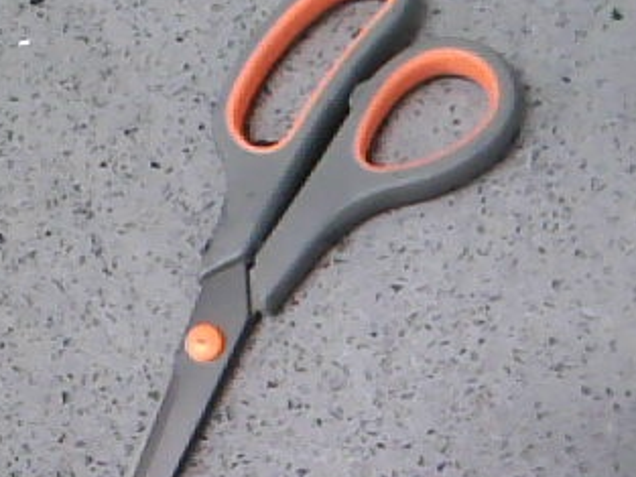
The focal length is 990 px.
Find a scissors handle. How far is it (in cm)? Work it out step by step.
Pixel: (348, 187)
Endpoints: (276, 223), (509, 67)
Apparent size = sqrt((509 - 276)^2 + (223 - 67)^2) = 280 px
Physical size: about 7.5 cm
Depth = focal length * physical size / apparent size = 990 * 7.5 / 280 = 26.5 cm
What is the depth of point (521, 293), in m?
0.257
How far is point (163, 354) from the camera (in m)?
0.269
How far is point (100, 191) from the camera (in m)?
0.290
